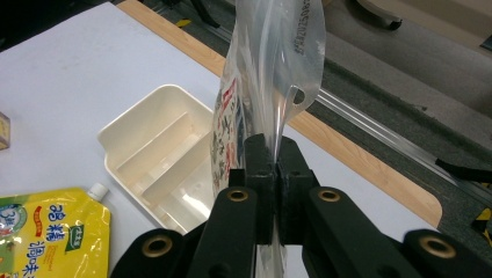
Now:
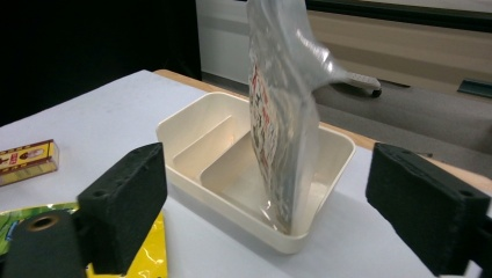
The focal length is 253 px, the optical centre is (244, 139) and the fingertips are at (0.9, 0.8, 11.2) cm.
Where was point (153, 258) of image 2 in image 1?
[91, 269]
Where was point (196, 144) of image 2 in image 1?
[143, 151]
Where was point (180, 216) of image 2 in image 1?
[126, 212]
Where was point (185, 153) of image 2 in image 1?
[129, 163]
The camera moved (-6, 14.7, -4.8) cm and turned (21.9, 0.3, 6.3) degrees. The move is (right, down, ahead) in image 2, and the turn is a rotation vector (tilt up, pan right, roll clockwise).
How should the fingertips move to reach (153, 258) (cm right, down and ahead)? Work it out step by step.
Match in image 1: (91, 269)
Lens distortion: small
Corrected for the turn = (91, 269) rotated by (-21.9, -0.3, -6.3) degrees = (58, 458)
Parallax in y = 458 - 258 = 200 px
Pixels from centre = 458 - 139 = 319 px
Depth = (focal length × move down - pixels from centre × move ahead) / parallax = (253 × 14.7 - 319 × (-4.8)) / 200 = (3719.1 - (-1531.2)) / 200 = 5250.3 / 200 = 26.3 cm
Right of the camera ≈ -9.5 cm
Down from the camera ≈ 12.5 cm
From the fingertips = (right, down, depth) - fingertips = (-9.5, 12.5, 26.3) - (0.9, 0.8, 11.2) = (-10.4, 11.7, 15.1) cm
Between the fingers? no
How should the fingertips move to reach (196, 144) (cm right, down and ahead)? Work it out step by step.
Match in image 1: (143, 151)
Lens distortion: small
Corrected for the turn = (143, 151) rotated by (-21.9, -0.3, -6.3) degrees = (138, 268)
Parallax in y = 268 - 144 = 124 px
Pixels from centre = 268 - 139 = 129 px
Depth = (focal length × move down - pixels from centre × move ahead) / parallax = (253 × 14.7 - 129 × (-4.8)) / 124 = (3719.1 - (-619.2)) / 124 = 4338.3 / 124 = 35.0 cm
Right of the camera = (x - centre x) × depth / focal length = (196 - 244) × 35.0 / 253 = -6.6 cm
Down from the camera = (y - centre y) × depth / focal length = (144 - 139) × 35.0 / 253 = 0.7 cm
From the fingertips = (right, down, depth) - fingertips = (-6.6, 0.7, 35.0) - (0.9, 0.8, 11.2) = (-7.5, -0.1, 23.8) cm
Between the fingers? no
